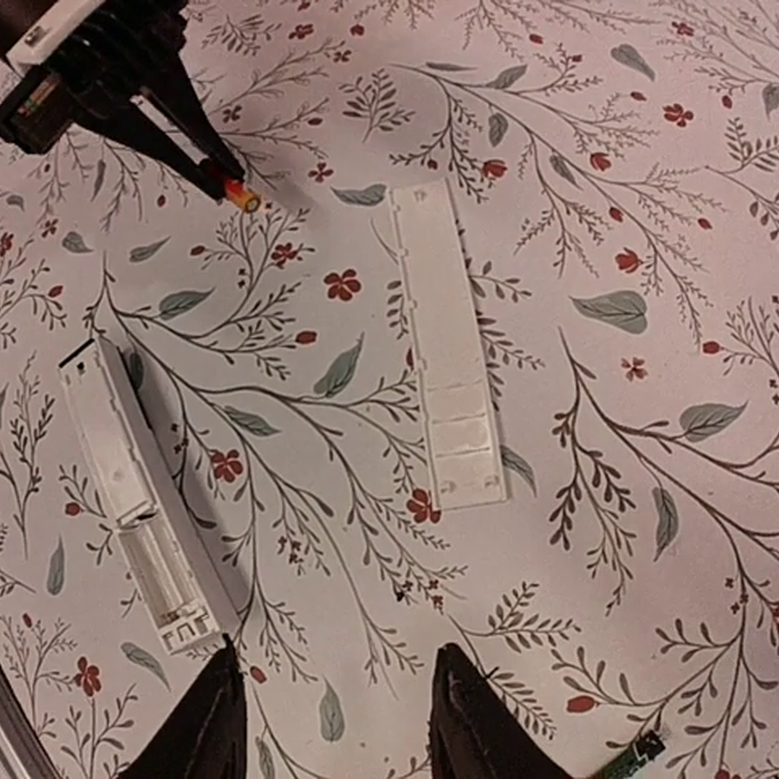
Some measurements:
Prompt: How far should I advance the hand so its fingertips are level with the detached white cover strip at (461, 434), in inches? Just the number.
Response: 4.8

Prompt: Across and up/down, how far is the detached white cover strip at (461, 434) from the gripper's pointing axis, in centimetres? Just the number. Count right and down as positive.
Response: (5.2, 2.1)

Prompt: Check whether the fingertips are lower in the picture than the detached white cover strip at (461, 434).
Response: yes

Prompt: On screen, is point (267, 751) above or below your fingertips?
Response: below

